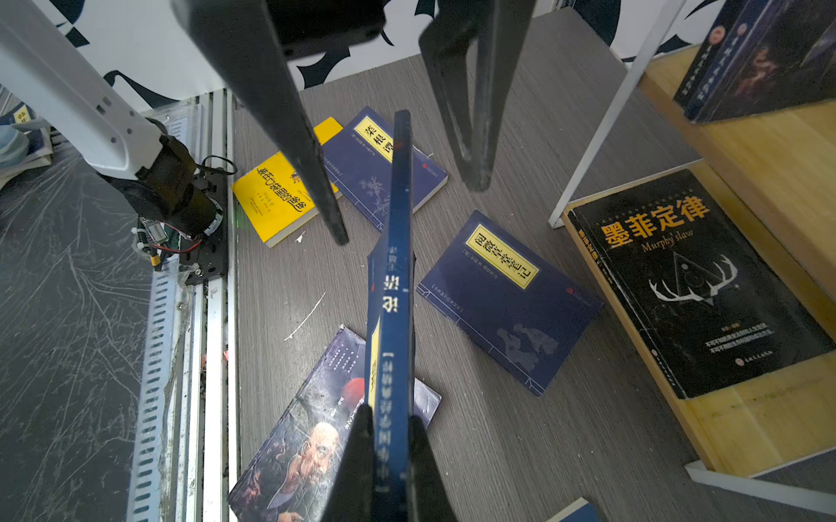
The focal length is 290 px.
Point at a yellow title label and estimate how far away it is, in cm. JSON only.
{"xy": [506, 259], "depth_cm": 37.9}
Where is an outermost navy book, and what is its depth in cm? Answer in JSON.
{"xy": [518, 307], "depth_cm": 36.2}
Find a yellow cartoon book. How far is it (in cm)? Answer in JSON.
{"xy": [271, 192], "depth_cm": 47.5}
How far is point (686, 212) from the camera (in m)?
0.34
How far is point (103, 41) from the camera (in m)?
0.50
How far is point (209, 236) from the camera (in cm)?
45.4
